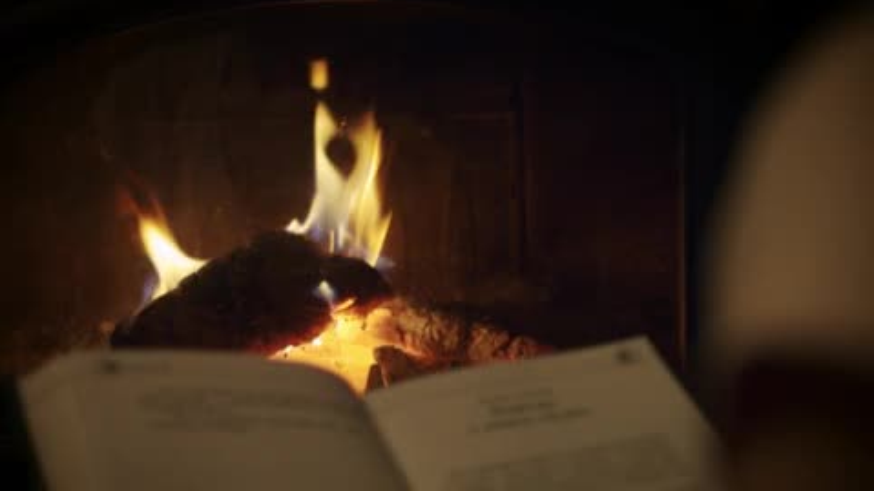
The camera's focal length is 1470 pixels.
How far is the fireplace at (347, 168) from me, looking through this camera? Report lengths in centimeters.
128.1 cm.

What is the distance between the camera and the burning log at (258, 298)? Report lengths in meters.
1.185 m.

